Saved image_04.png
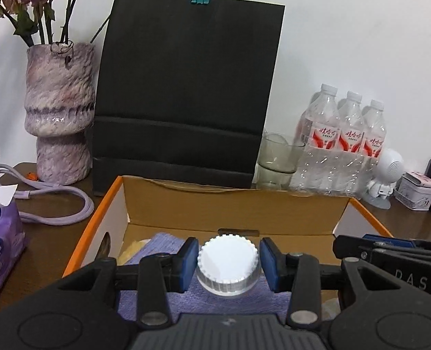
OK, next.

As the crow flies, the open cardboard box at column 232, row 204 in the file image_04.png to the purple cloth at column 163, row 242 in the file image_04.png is 0.139 meters.
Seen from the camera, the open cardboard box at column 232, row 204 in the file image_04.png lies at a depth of 0.334 meters.
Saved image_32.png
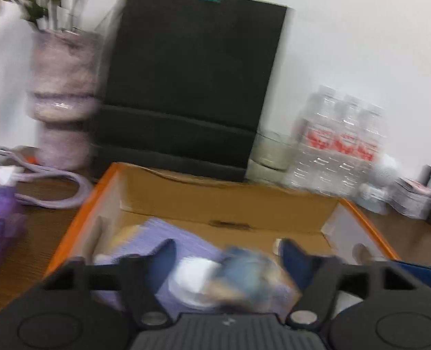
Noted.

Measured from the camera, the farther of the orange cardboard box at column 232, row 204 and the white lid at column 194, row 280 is the orange cardboard box.
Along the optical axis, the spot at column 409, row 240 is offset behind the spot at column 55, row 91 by 0.094 meters.
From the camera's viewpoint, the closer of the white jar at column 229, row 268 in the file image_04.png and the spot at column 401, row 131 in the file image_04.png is the white jar at column 229, row 268 in the file image_04.png.
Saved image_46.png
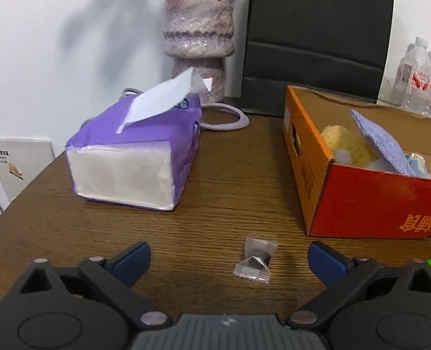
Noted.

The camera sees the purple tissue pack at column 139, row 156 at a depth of 0.192 meters.
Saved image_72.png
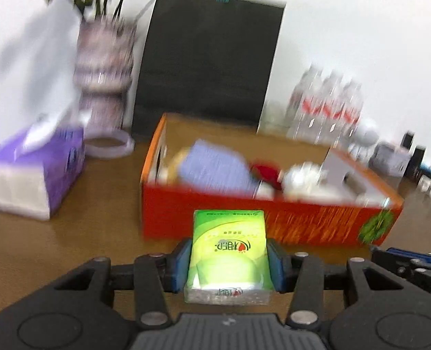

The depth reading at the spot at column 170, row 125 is 0.431 meters.
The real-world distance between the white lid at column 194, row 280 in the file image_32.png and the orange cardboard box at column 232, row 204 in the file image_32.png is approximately 0.189 meters.
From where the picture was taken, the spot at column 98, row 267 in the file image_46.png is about 0.086 meters away.
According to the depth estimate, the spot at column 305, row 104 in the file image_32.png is 0.491 meters from the camera.
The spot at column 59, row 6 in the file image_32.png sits 0.268 meters from the camera.
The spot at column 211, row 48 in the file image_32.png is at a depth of 0.340 meters.
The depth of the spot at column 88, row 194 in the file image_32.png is 0.353 meters.
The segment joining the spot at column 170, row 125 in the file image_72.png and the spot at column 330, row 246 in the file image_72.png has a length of 0.315 meters.
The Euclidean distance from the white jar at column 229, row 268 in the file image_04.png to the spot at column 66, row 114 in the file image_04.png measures 0.359 meters.
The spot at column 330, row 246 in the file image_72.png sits 0.291 meters from the camera.
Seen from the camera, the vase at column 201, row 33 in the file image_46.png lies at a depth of 0.384 meters.
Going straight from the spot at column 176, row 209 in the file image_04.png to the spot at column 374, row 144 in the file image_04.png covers 0.418 meters.
